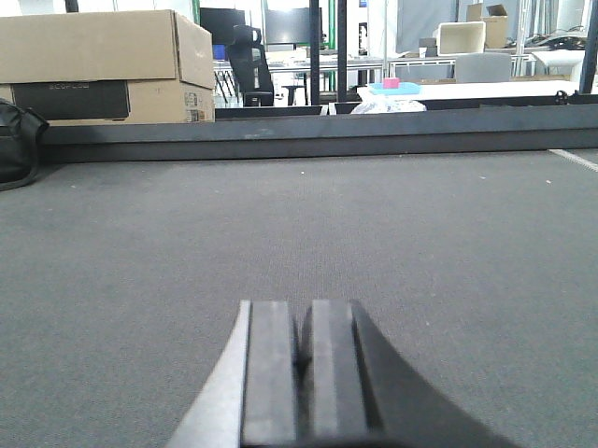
**Question:** Let me check the distance from the belt located at column 308, row 225 to the point at column 289, row 330. Answer in mm. No need to be exact.
**Answer:** 500

**Question:** The point at column 99, row 100 closer than the belt located at column 308, row 225?
**Answer:** no

**Question:** How far is the point at column 289, row 330 from where the picture was taken, in mm? No need to be exact.
**Answer:** 99

**Question:** What's the camera depth reading for the point at column 143, row 196, in mm? No need to be exact.
**Answer:** 736

**Question:** Is the point at column 163, row 341 further back in the scene than the point at column 478, row 158?
**Answer:** no

